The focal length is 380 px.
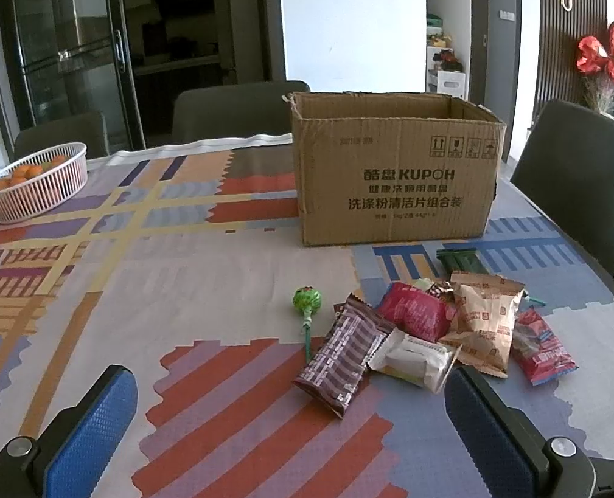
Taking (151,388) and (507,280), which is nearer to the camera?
(151,388)

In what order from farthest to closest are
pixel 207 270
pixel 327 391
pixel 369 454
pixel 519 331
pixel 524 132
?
pixel 524 132 → pixel 207 270 → pixel 519 331 → pixel 327 391 → pixel 369 454

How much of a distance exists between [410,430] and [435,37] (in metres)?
4.257

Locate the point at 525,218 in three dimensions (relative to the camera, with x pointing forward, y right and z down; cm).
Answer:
(47.5, 31.6, -4.6)

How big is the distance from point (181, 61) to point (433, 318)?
3537 mm

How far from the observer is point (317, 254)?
1.364 feet

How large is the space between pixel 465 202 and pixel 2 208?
0.754 meters

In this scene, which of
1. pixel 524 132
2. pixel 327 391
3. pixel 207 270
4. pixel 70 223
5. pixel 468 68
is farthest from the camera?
pixel 468 68

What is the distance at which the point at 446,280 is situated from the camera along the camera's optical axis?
1.217 feet

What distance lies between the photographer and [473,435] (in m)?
0.085

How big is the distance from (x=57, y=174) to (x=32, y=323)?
35.5cm

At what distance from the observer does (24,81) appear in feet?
4.592

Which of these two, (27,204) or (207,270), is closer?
(207,270)

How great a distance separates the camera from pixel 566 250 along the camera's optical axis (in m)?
0.406

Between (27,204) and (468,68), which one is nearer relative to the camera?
(27,204)

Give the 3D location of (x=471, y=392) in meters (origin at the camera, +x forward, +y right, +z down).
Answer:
(0.090, 0.046, 0.039)

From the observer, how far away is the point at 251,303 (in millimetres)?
352

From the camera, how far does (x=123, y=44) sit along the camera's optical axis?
4.552 ft

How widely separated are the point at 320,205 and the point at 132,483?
314 millimetres

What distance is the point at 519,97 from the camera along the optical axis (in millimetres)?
2331

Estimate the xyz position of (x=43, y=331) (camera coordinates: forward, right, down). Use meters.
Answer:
(0.316, -0.277, 0.085)

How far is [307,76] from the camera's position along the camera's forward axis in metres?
1.432

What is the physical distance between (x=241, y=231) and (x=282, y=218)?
0.059m
